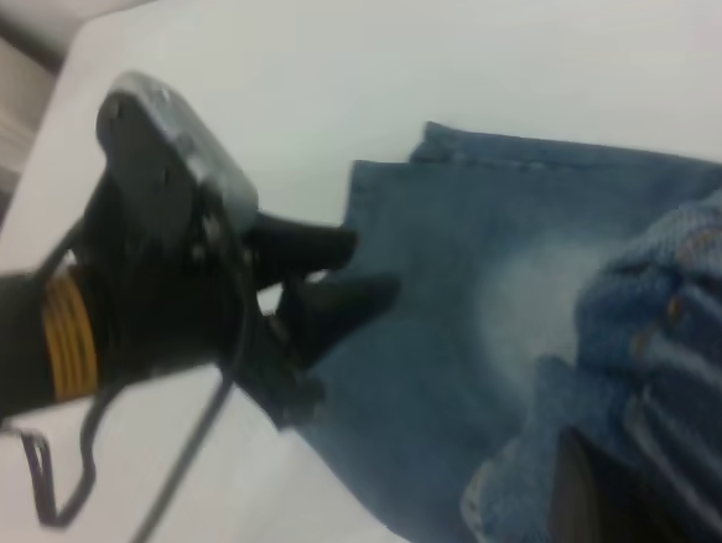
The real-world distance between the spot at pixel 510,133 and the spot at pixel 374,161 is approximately 4 inches.
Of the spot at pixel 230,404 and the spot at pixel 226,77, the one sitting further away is the spot at pixel 226,77.
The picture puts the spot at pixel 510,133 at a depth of 16 inches.
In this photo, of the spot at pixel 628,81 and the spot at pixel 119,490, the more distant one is the spot at pixel 119,490.
